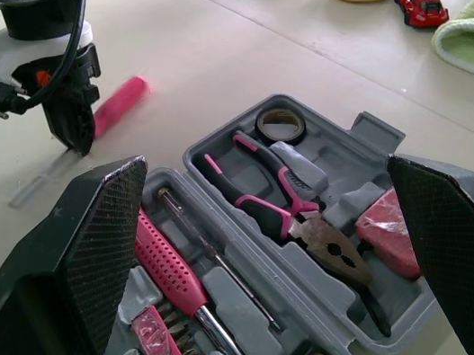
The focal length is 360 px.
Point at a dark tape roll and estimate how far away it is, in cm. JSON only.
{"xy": [282, 125], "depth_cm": 31.7}
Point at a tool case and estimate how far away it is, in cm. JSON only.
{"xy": [322, 316], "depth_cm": 19.9}
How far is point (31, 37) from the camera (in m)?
0.245
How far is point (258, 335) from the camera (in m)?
0.199
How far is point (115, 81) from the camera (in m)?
0.403
